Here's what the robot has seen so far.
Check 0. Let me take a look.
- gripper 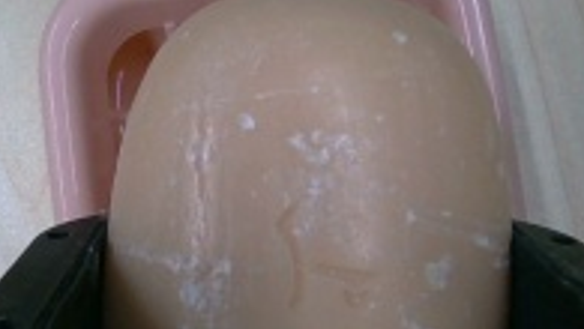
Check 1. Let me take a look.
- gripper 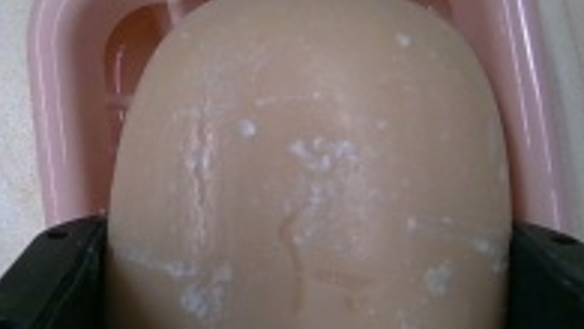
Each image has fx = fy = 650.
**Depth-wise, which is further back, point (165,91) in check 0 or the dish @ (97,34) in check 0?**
The dish @ (97,34) in check 0, it's more distant.

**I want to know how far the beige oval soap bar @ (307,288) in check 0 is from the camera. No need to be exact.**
It's about 7 cm away.

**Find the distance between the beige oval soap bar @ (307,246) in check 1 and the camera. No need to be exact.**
The depth is 7 cm.

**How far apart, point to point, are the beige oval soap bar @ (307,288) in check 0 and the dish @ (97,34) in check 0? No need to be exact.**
approx 8 cm

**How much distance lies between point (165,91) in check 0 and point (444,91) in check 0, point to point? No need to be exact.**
Roughly 3 cm in a straight line.

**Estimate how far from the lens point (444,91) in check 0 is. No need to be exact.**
Looks like 8 cm.

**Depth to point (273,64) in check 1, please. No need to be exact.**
It's about 8 cm away.

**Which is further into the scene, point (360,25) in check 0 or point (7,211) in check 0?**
Looks like point (7,211) in check 0.

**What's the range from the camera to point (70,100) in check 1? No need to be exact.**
11 cm from the camera.

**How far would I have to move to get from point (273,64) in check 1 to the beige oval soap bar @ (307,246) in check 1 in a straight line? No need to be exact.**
Estimated: 2 cm.

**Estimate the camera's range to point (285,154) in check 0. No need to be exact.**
Point (285,154) in check 0 sits about 7 cm away.

